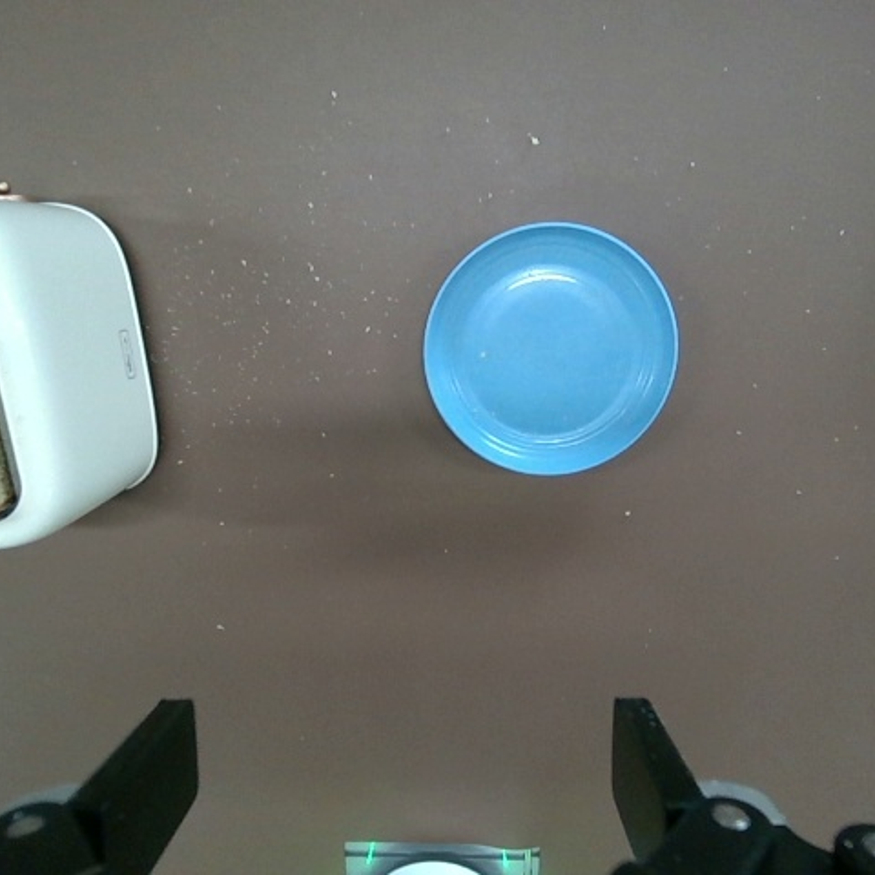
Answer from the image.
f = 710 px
Q: Would the toaster be on the left or right hand side of a person looking over the camera's shoulder?
A: left
Q: Which vertical edge of the frame is the closest one to the toaster, right or left?
A: left
